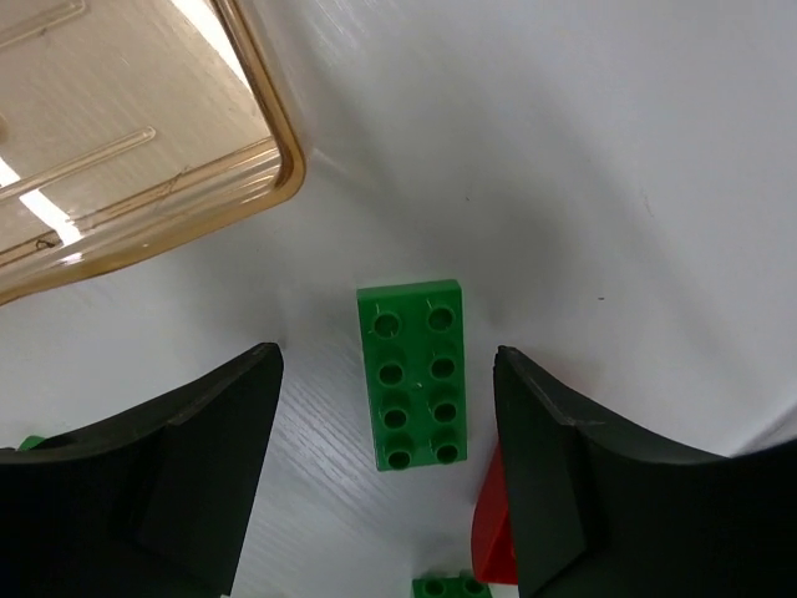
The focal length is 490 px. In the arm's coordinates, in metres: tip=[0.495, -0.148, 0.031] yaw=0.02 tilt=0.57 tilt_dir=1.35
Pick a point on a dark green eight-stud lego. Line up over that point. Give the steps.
Dark green eight-stud lego: at (412, 374)
Going straight down, the gripper lands at: (378, 358)
Offset right in the picture ≈ 0.011 m
Offset up in the picture ≈ -0.006 m
Picture right, in the arm's axes = (cos(yaw), sin(yaw)) = (cos(0.02), sin(0.02)) = (1.000, 0.020)
Picture up, in the arm's axes = (-sin(yaw), cos(yaw)) = (-0.020, 1.000)
Move = offset right × picture right + offset up × picture up = 0.011 × (1.000, 0.020) + (-0.006) × (-0.020, 1.000) = (0.011, -0.006) m
New position = tip + move = (0.495, -0.148) + (0.011, -0.006) = (0.506, -0.154) m
Distance to move = √(0.011² + (-0.006)²) = 0.013 m
Lined up before the move (within 0.02 m)? 0.013 < 0.02, so yes
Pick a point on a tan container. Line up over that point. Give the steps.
Tan container: at (282, 160)
Going straight down, the gripper lands at: (378, 358)
Offset right in the picture ≈ -0.026 m
Offset up in the picture ≈ 0.058 m
Picture right, in the arm's axes = (cos(yaw), sin(yaw)) = (cos(0.02), sin(0.02)) = (1.000, 0.020)
Picture up, in the arm's axes = (-sin(yaw), cos(yaw)) = (-0.020, 1.000)
Move = offset right × picture right + offset up × picture up = -0.026 × (1.000, 0.020) + 0.058 × (-0.020, 1.000) = (-0.027, 0.057) m
New position = tip + move = (0.495, -0.148) + (-0.027, 0.057) = (0.468, -0.091) m
Distance to move = √((-0.027)² + 0.057²) = 0.063 m
Lined up before the move (within 0.02 m)? 0.063 ≥ 0.02, so no
